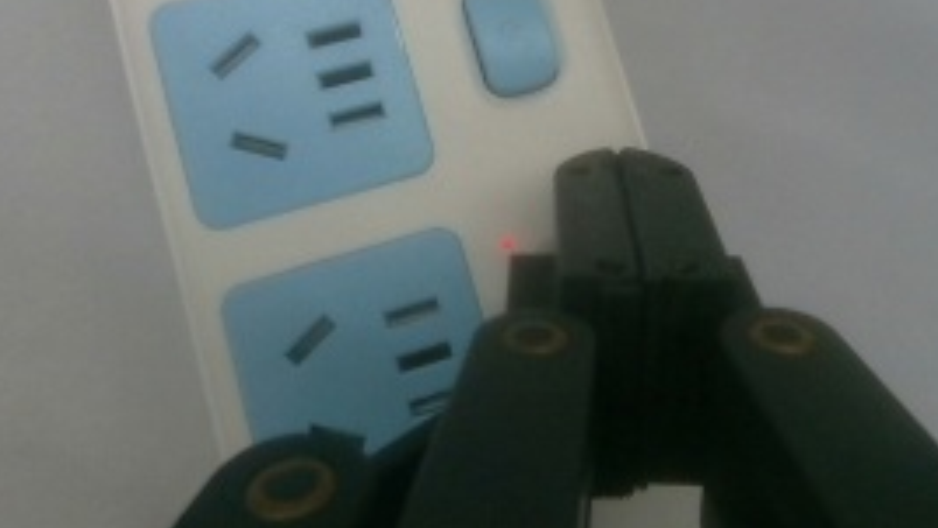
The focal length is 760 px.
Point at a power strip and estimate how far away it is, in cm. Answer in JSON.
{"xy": [376, 78], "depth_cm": 11.0}
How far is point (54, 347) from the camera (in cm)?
12.6
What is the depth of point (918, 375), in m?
0.14
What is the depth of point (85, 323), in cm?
12.7
